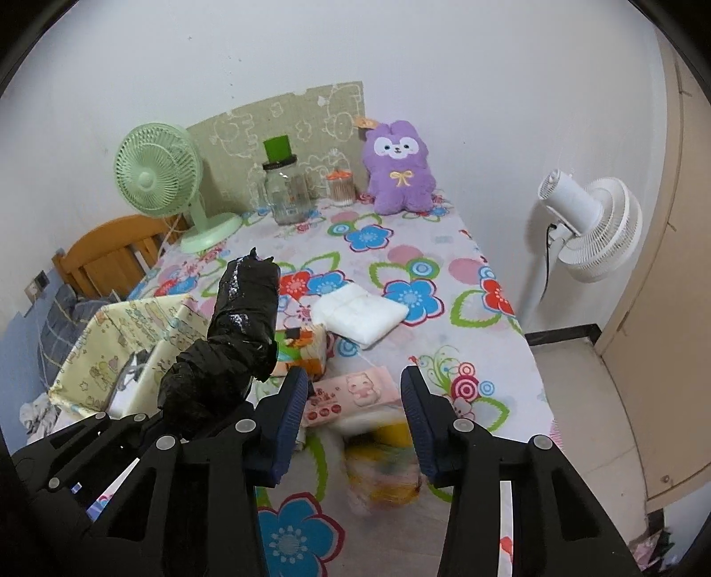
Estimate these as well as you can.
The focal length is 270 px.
Which is smaller in the real world: the white cloth at column 359, row 315 or the purple plush?
Answer: The white cloth.
In terms of the image's left and right, which way does the black plastic-wrapped roll go to reach the purple plush?
Answer: Right.
The black plastic-wrapped roll: which way does the white cloth at column 359, row 315 have to move to get there, right or left?
Answer: Left.
For moving the purple plush to the white cloth at column 359, row 315, state the direction in the image: up or down.
Answer: Down.
Taking the black plastic-wrapped roll as the starting point, is the purple plush up or down in the frame?
Answer: Up.
